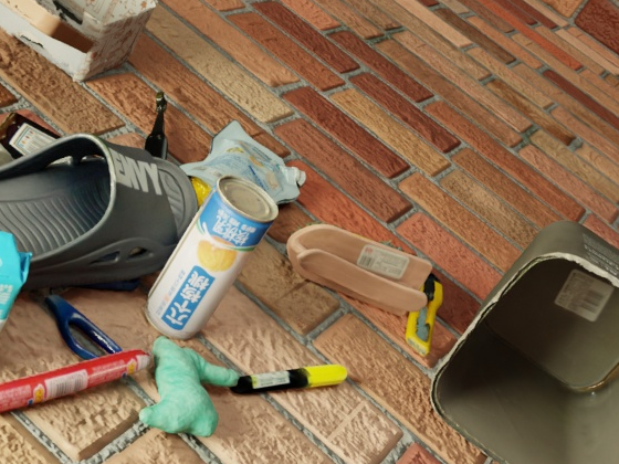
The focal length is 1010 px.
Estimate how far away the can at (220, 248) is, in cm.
80.0
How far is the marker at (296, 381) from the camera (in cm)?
83.8
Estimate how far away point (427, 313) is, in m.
1.03
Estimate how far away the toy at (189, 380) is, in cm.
76.0
